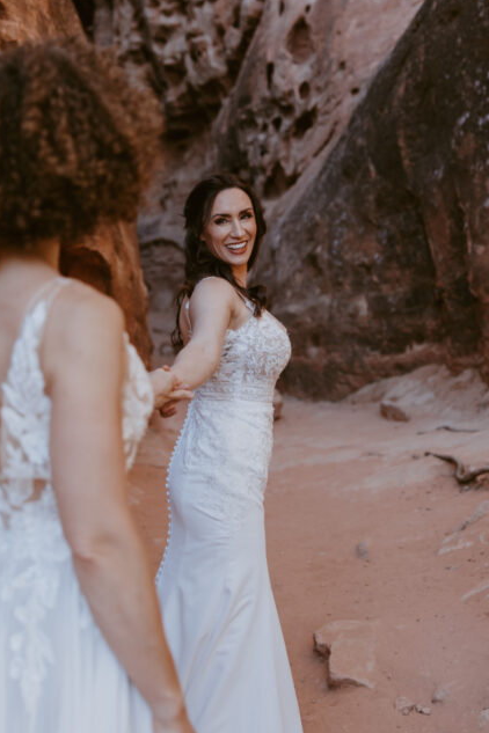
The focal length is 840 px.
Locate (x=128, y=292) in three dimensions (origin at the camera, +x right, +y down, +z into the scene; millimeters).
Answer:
(-1362, -867, 9726)

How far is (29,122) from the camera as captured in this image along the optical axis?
1257mm

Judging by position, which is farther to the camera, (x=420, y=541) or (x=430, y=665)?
(x=420, y=541)

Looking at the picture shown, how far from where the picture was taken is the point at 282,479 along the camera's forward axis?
7.50 m

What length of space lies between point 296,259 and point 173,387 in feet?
29.9

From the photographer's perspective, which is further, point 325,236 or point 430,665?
point 325,236

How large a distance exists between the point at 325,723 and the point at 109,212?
8.96ft

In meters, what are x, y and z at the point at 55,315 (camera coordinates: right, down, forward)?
(-0.29, -0.08, 1.25)

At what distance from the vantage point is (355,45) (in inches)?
476

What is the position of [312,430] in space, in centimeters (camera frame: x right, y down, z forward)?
(73, 69, 925)

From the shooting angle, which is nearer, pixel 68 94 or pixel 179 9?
pixel 68 94

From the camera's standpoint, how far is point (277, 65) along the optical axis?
13.8m

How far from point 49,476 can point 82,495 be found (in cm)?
11

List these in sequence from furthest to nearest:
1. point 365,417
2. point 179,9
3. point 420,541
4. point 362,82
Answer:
point 179,9, point 362,82, point 365,417, point 420,541

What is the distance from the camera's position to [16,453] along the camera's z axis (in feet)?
4.25

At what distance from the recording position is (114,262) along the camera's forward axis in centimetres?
927

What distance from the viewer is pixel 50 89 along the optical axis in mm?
1295

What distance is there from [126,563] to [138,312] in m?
8.94

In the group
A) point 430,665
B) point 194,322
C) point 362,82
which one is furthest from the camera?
point 362,82

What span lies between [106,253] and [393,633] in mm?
6005

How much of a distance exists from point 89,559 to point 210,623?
1.53 meters

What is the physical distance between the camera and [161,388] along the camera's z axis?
2284 mm

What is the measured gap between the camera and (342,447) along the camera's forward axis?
320 inches
